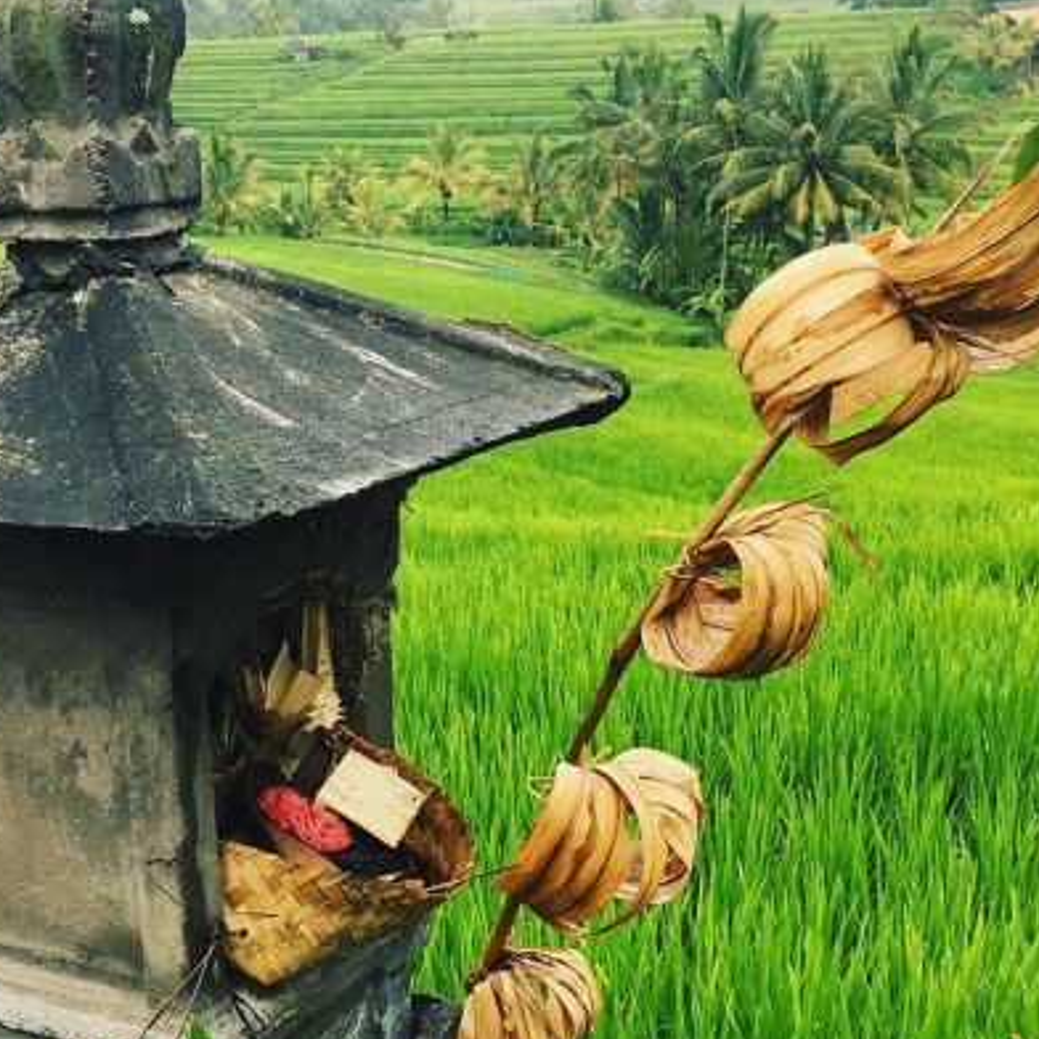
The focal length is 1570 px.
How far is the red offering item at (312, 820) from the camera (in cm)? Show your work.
Edges: (260, 793), (351, 849)
Actual size ≈ 10.3 cm
Size in the image = √((351 - 260)² + (849 - 793)²) = 107 px
Depth = focal length × actual size / size in the image = 1570 × 10.3 / 107 = 151.1 cm
